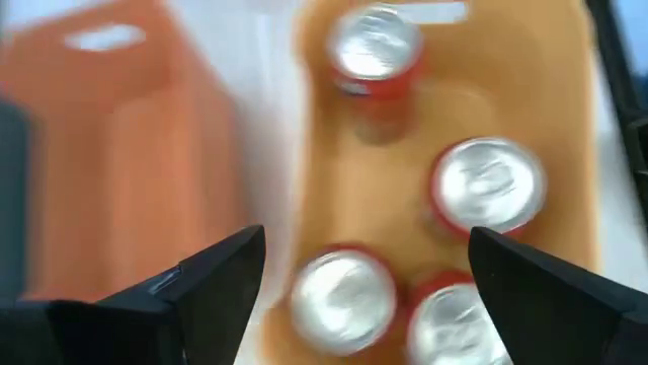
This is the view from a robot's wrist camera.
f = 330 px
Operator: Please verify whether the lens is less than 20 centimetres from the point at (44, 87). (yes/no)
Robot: no
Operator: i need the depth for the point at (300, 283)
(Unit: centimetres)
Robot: approximately 19.1 centimetres
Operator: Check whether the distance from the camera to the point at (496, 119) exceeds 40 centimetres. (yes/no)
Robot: no
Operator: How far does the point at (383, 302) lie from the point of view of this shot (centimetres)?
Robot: approximately 18.5 centimetres
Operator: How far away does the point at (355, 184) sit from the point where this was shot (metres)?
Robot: approximately 0.317 metres
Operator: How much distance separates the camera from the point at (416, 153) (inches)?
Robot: approximately 12.3 inches
